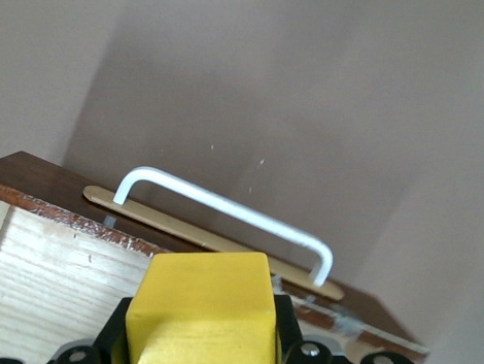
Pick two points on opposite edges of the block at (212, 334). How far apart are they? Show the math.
Physical span: about 4.7 cm
Endpoints: (128, 334), (275, 334)
Span in pixels = 275 - 128 = 147 px
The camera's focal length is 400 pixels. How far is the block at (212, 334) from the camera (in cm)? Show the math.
Distance = focal length * physical span / span in pixels = 400 * 4.7 / 147 = 12.8 cm
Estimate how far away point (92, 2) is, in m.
0.37
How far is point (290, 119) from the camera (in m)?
0.41
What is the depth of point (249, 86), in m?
0.40
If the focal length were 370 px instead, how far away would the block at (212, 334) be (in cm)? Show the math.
Distance = focal length * physical span / span in pixels = 370 * 4.7 / 147 = 11.8 cm
